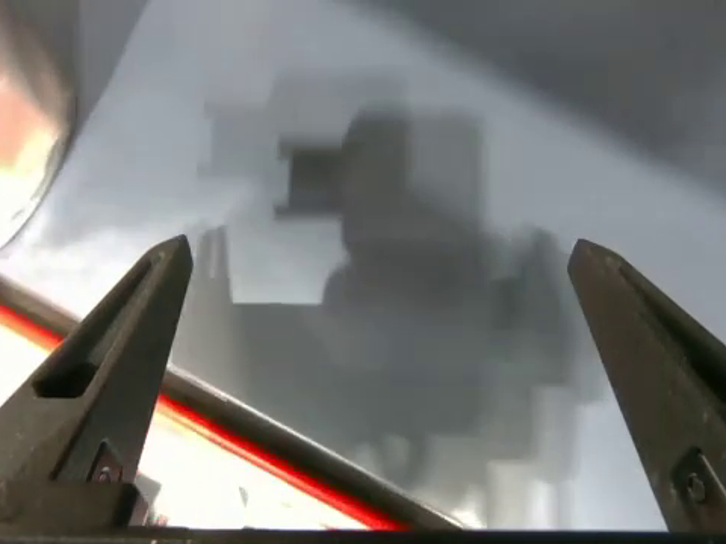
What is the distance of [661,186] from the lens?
174 mm

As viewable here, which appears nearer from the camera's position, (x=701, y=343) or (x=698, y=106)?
(x=701, y=343)

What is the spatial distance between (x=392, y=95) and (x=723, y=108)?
0.117 m

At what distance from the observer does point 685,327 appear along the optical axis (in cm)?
9.1

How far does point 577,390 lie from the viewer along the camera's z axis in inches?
6.33

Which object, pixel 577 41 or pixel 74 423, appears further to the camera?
pixel 577 41

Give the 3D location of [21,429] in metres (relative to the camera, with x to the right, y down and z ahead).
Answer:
(-0.048, 0.022, 0.068)

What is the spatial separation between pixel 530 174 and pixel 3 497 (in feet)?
0.530

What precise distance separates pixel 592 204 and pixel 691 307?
0.153ft

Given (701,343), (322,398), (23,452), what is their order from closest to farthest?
(23,452) → (701,343) → (322,398)

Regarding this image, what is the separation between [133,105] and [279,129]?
0.049 meters

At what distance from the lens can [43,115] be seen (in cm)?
14.5

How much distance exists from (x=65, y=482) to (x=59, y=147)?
0.130m

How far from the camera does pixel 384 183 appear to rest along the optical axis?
16.5 cm

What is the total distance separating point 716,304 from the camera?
16.9 centimetres

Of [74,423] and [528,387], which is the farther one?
[528,387]

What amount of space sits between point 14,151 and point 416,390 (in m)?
0.138

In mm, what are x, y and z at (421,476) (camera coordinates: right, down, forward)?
(18, 62, 152)

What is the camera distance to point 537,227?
0.551 feet

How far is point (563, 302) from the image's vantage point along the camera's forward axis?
16.5 cm

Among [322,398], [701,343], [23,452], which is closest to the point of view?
[23,452]

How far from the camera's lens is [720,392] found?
0.275 ft

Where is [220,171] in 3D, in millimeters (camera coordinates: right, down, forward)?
(-46, -33, 161)
